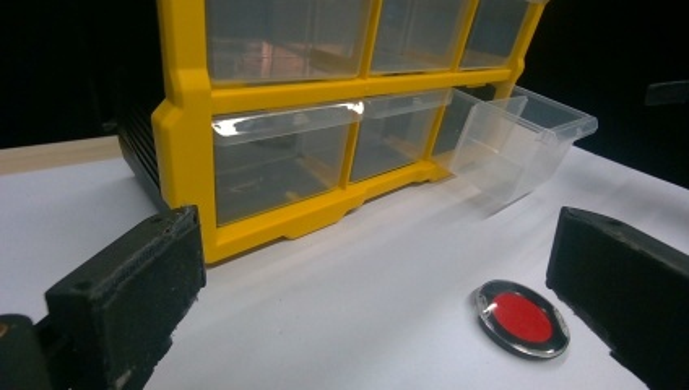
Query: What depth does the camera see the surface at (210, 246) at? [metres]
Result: 0.226 metres
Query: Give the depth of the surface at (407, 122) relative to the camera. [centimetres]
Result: 32.9 centimetres
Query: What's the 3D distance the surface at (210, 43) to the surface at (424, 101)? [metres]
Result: 0.193 metres
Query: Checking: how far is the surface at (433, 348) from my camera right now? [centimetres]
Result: 22.0 centimetres
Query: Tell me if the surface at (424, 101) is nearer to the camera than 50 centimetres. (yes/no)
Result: Yes
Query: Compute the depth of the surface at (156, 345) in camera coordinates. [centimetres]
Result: 6.8 centimetres
